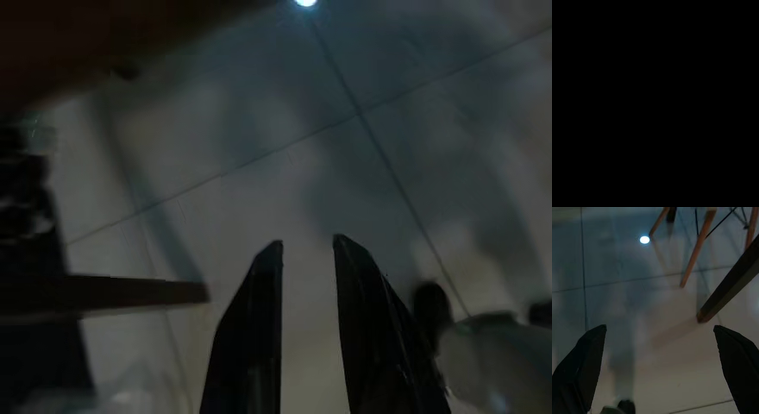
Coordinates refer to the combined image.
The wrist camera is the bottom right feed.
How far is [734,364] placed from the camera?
0.089 meters

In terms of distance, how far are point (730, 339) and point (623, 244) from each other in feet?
3.062

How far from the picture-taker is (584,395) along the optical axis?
0.072 metres

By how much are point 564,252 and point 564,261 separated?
58 mm

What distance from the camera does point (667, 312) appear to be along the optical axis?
0.807 m

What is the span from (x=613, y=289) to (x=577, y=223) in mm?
490

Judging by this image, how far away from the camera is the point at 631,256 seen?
90.0 cm

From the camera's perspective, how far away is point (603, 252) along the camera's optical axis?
2.955 ft

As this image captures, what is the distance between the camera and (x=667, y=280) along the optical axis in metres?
0.864

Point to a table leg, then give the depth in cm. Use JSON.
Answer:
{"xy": [736, 276], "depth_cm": 47.0}

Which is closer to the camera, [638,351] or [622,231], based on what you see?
[638,351]

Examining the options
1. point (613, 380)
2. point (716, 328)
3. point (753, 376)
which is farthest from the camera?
point (613, 380)

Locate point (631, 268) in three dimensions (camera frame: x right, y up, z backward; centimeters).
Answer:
(-12.2, 21.5, -87.8)

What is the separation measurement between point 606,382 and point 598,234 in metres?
0.769

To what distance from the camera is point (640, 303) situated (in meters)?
0.816

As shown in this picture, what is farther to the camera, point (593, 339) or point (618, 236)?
point (618, 236)

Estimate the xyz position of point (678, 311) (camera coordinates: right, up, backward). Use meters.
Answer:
(0.106, -0.006, -0.810)

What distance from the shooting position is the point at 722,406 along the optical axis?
659mm
